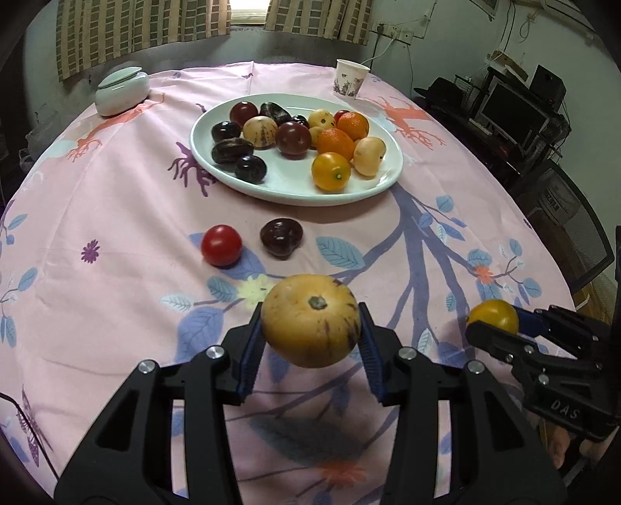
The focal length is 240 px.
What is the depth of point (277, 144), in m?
0.25
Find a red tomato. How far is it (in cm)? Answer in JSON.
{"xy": [221, 245], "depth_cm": 16.0}
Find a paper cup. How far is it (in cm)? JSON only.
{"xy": [351, 79], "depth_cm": 40.0}
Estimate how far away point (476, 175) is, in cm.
33.0
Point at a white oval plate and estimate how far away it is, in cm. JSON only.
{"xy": [388, 178], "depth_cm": 23.0}
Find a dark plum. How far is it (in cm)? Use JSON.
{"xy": [281, 237], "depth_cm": 17.7}
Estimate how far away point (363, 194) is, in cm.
19.9
